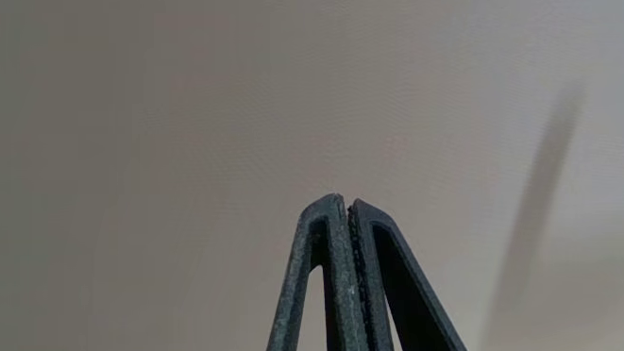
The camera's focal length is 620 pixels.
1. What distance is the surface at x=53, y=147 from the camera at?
19.6 inches.
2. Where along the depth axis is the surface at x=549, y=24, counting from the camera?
19.6 inches.
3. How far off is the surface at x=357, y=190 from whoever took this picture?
22.2 inches.
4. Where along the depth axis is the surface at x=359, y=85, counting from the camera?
19.9 inches.
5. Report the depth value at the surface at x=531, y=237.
24.5 inches.
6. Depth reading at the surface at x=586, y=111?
21.6 inches.
